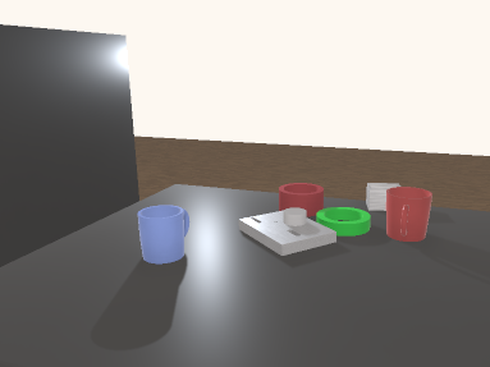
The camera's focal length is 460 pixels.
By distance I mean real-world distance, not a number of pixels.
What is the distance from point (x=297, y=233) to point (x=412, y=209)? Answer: 0.206 metres.
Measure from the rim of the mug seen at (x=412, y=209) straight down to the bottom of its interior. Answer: 0.076 metres.
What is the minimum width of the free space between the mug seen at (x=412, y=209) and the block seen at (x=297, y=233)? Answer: 0.102 metres.
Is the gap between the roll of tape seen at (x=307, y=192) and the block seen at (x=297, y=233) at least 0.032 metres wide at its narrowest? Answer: No.
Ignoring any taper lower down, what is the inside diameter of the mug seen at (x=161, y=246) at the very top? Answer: 0.063 metres.
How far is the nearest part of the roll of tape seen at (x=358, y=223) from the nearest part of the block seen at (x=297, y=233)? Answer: 0.011 metres.
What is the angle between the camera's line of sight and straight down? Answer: 75 deg.
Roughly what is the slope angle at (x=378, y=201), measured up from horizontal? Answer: 90 deg.
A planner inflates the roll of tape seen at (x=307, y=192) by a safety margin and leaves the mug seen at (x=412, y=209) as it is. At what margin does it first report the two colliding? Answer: 0.155 metres.
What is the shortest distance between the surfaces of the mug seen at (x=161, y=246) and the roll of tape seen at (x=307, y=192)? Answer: 0.232 metres.
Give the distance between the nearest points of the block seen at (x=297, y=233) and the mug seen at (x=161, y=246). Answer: 0.107 metres.
